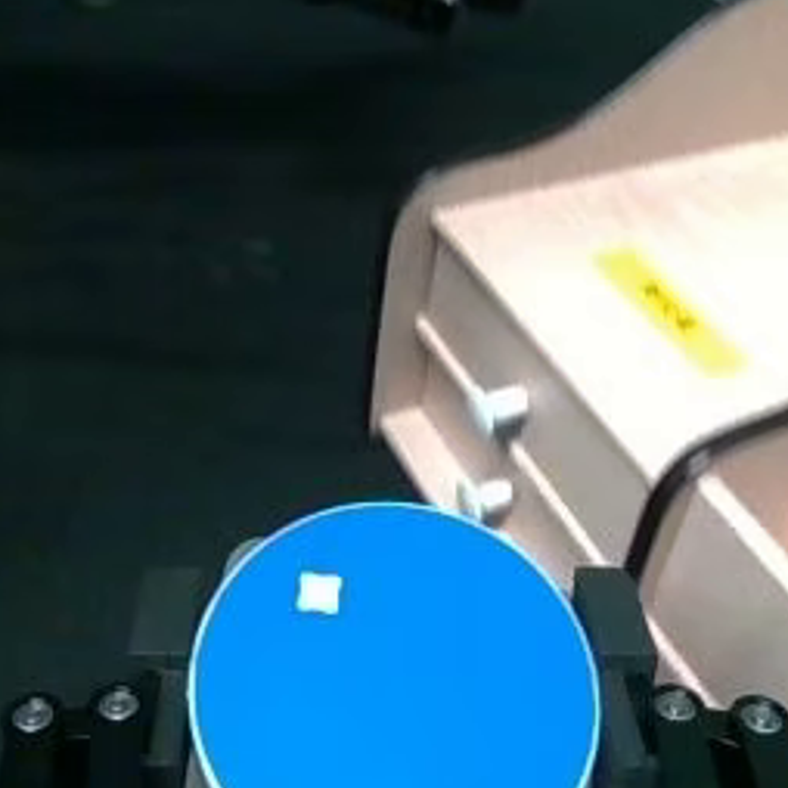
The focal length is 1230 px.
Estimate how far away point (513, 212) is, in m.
0.333
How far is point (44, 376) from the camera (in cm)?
38.9
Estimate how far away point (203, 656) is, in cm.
14.0
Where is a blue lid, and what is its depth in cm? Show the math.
Position in the image: (395, 687)
Opposite edges: (190, 687), (596, 681)
Size in pixels = sqrt((596 - 190)^2 + (687 - 681)^2) = 406 px
Actual size: about 4.6 cm
Distance = focal length * actual size / size in pixels = 1230 * 4.6 / 406 = 13.9 cm
